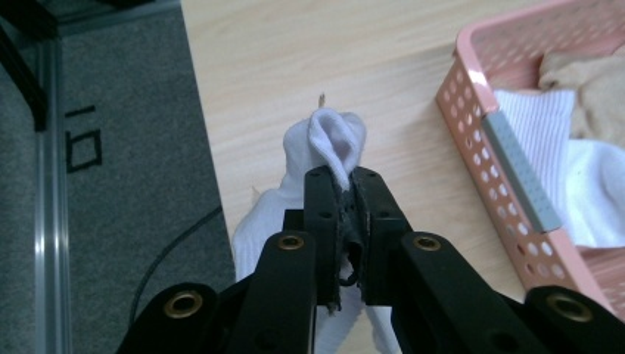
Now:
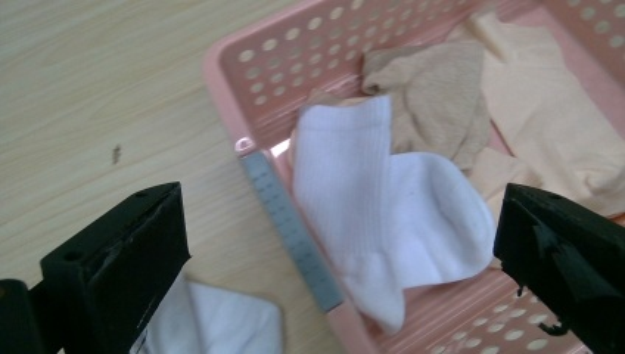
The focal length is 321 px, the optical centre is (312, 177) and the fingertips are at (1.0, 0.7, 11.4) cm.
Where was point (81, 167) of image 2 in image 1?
[293, 105]
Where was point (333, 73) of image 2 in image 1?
[512, 66]
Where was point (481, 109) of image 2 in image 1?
out of view
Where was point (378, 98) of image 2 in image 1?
[562, 92]
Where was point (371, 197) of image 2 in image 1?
[548, 169]
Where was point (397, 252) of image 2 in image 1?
[569, 215]
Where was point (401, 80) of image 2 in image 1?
[578, 81]
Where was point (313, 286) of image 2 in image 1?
[539, 211]
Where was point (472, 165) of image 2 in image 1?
out of view
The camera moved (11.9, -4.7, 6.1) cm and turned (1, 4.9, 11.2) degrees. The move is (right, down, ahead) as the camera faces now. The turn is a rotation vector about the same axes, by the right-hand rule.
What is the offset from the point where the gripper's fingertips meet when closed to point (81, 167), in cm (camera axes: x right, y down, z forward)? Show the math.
Same point in image 1: (293, 105)
Lens distortion: small
Corrected for the turn = (293, 105) rotated by (-1, -4.9, -11.2) degrees = (252, 118)
Shift in x = 252 - 81 = 171 px
Pixels from centre = 252 - 312 = -60 px
Depth = (focal length * move right - pixels from centre * move ahead) / shift = (321 * 11.9 - (-60) * 6.1) / 171 = (3819.9 - (-366)) / 171 = 4185.9 / 171 = 24.5 cm
Right of the camera ~ -17.8 cm
Down from the camera ~ -0.8 cm
Offset = (right, down, depth) - fingertips = (-17.8, -0.8, 24.5) - (1.0, 0.7, 11.4) = (-18.8, -1.5, 13.1) cm
Is that point where the fingertips would close? no
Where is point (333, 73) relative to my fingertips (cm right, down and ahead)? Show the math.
Same point in image 1: (512, 66)
Lens distortion: small
Corrected for the turn = (512, 66) rotated by (-1, -4.9, -11.2) degrees = (452, 45)
Shift in x = 452 - 333 = 119 px
Pixels from centre = 452 - 312 = 140 px
Depth = (focal length * move right - pixels from centre * move ahead) / shift = (321 * 11.9 - 140 * 6.1) / 119 = (3819.9 - 854) / 119 = 2965.9 / 119 = 24.9 cm
Right of the camera = (x - centre x) * depth / focal length = (333 - 312) * 24.9 / 321 = 1.6 cm
Down from the camera = (y - centre y) * depth / focal length = (73 - 177) * 24.9 / 321 = -8.1 cm
Offset = (right, down, depth) - fingertips = (1.6, -8.1, 24.9) - (1.0, 0.7, 11.4) = (0.6, -8.8, 13.5) cm
Is that point where the fingertips would close? no
